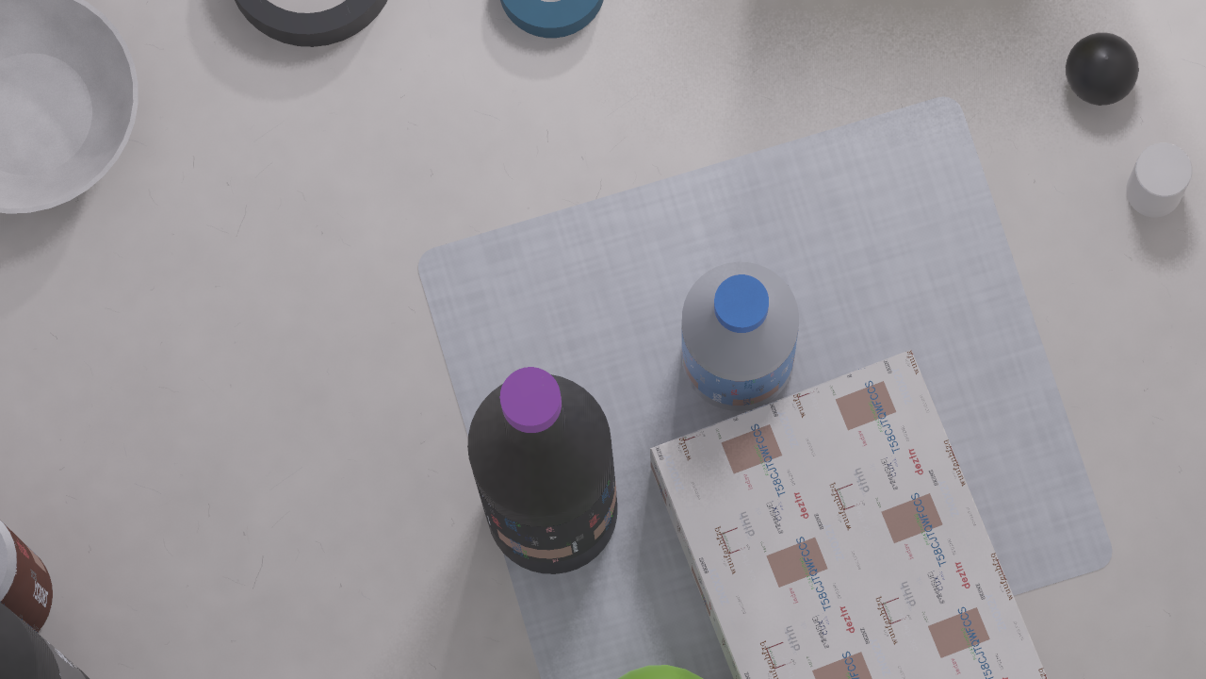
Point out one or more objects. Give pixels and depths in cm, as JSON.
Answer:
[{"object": "bottle", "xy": [545, 471], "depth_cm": 181.1}]

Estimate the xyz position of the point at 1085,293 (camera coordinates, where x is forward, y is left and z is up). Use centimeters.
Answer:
(205.6, -28.3, 2.7)

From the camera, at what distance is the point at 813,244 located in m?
2.066

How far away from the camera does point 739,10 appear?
2.101 meters

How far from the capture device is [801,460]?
6.488 ft

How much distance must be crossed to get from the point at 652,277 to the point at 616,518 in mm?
146

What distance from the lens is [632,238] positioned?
2069 millimetres

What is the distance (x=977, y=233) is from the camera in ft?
6.775

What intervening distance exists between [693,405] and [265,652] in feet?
0.938

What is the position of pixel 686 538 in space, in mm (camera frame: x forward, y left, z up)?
(1969, -47, -111)

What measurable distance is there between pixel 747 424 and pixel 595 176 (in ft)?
0.635

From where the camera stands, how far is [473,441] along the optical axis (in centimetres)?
184.4

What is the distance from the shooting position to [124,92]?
6.797 feet

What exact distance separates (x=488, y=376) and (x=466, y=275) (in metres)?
0.062

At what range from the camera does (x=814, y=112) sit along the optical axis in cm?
208.5
